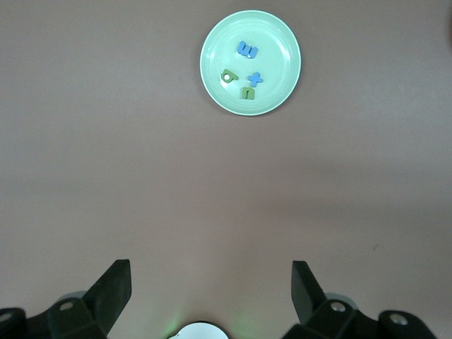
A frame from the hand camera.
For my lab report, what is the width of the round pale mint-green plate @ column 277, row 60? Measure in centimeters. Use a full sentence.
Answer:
The true width of the round pale mint-green plate @ column 277, row 60 is 20.0 cm.
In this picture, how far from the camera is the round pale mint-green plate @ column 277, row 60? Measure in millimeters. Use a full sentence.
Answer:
From the lens, the round pale mint-green plate @ column 277, row 60 is about 556 mm away.
